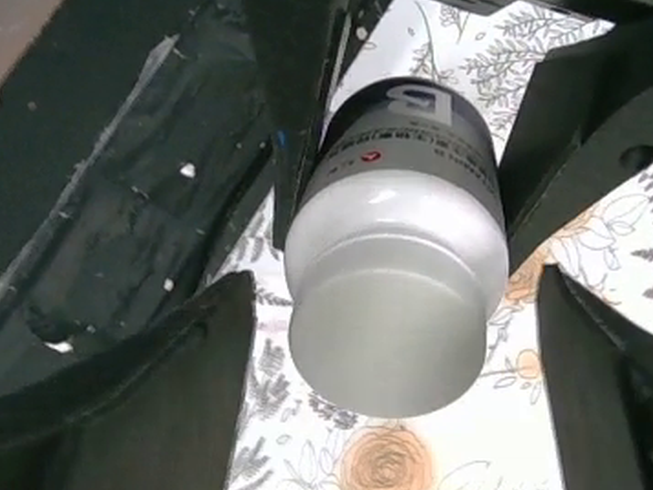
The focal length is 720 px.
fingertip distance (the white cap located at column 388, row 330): 1.3 centimeters
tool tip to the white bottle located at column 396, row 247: 1.4 centimeters
